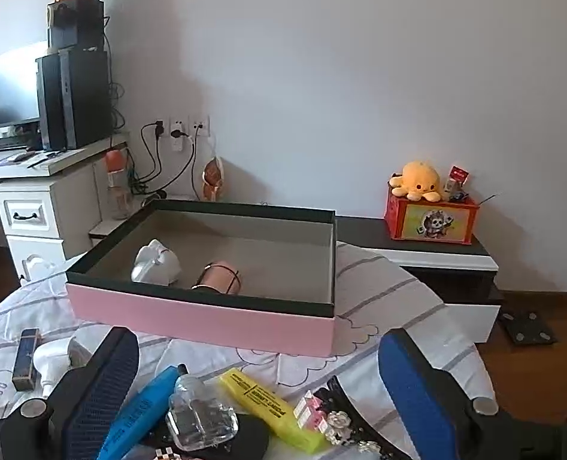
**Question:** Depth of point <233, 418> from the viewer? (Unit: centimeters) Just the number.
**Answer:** 23.2

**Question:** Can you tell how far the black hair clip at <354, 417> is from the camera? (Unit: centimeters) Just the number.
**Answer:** 22.4

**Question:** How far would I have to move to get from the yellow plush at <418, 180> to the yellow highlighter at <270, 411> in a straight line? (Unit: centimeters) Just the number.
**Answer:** 113.0

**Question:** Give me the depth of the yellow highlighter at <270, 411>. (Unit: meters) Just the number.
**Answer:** 0.256

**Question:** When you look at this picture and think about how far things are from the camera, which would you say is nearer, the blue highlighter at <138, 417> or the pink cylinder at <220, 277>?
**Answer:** blue highlighter

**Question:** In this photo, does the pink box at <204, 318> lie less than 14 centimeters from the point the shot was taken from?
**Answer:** No

